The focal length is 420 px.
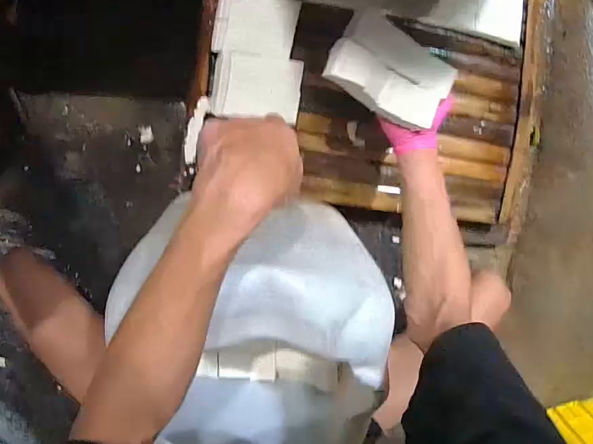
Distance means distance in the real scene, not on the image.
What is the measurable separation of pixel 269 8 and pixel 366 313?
0.446 m

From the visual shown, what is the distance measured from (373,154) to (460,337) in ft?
1.215

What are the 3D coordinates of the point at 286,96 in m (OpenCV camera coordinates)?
(-0.015, -0.183, 0.594)

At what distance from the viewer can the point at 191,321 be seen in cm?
27.9

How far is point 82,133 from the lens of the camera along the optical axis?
2.154 ft

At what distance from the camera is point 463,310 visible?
41.3cm

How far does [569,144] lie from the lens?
0.695 metres

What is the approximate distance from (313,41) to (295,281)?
396 millimetres

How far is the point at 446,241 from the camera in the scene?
45.2 cm

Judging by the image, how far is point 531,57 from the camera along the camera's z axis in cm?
60.2

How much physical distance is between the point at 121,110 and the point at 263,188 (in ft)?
1.623

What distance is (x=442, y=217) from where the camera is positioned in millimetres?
467

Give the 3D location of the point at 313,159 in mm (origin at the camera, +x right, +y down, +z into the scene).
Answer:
(28, -104, 689)

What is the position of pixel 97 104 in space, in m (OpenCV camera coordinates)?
(-0.347, -0.195, 0.647)

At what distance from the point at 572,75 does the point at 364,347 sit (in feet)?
2.253

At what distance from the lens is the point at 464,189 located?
2.177ft

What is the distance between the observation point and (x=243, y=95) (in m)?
0.589

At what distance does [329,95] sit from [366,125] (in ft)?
0.247
